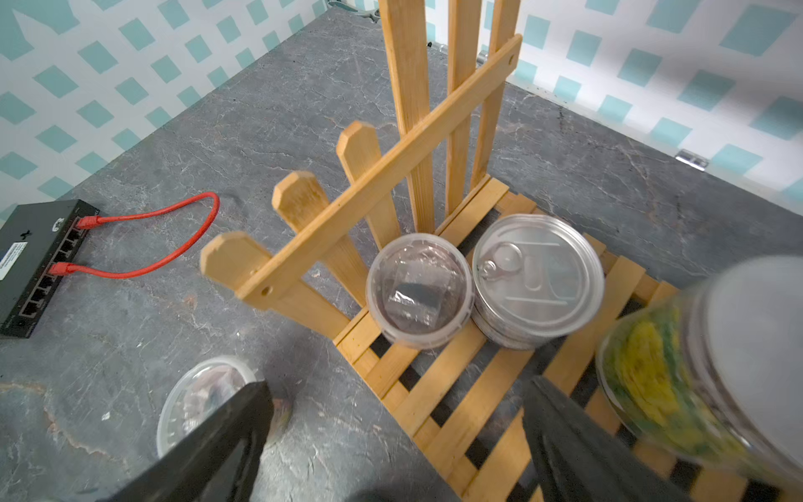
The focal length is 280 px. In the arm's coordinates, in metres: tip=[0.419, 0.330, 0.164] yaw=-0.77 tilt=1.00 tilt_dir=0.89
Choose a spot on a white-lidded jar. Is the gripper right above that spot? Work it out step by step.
White-lidded jar: at (695, 369)
Where the gripper would land: (419, 411)
Offset right in the image ≈ 0.121 m
Offset up in the image ≈ 0.013 m
Image right, in the arm's axes = (cos(yaw), sin(yaw)) = (cos(-0.77), sin(-0.77)) = (0.718, -0.696)
Image up, in the arm's axes = (-sin(yaw), cos(yaw)) = (0.696, 0.718)
Move = offset right × image right + offset up × image up = 0.121 × (0.718, -0.696) + 0.013 × (0.696, 0.718) = (0.096, -0.075) m
Target = tip + move = (0.419, 0.330) + (0.096, -0.075) = (0.515, 0.255) m
Length of the move = √(0.096² + (-0.075)²) = 0.122 m
Lined up (within 0.02 m)? 0.122 ≥ 0.02, so no
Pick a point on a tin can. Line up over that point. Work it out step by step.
Tin can: at (538, 280)
Where the gripper would land: (419, 411)
Offset right in the image ≈ 0.080 m
Offset up in the image ≈ 0.066 m
Image right, in the arm's axes = (cos(yaw), sin(yaw)) = (cos(-0.77), sin(-0.77)) = (0.718, -0.696)
Image up, in the arm's axes = (-sin(yaw), cos(yaw)) = (0.696, 0.718)
Move = offset right × image right + offset up × image up = 0.080 × (0.718, -0.696) + 0.066 × (0.696, 0.718) = (0.103, -0.008) m
Target = tip + move = (0.419, 0.330) + (0.103, -0.008) = (0.522, 0.322) m
Length of the move = √(0.103² + (-0.008)²) = 0.103 m
Lined up before moving (within 0.02 m)? 0.103 ≥ 0.02, so no
